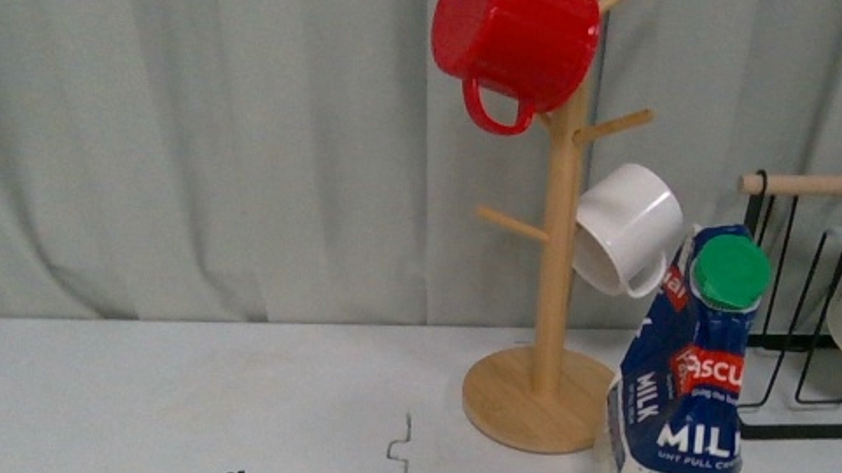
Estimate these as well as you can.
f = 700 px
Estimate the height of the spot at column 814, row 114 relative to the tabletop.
20.4 cm
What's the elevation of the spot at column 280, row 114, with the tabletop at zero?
20.2 cm
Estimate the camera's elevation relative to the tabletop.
33.0 cm
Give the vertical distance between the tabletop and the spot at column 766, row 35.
25.9 cm
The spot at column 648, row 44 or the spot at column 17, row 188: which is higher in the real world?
The spot at column 648, row 44
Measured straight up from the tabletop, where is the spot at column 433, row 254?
8.6 cm
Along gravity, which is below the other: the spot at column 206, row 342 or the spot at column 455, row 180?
The spot at column 206, row 342
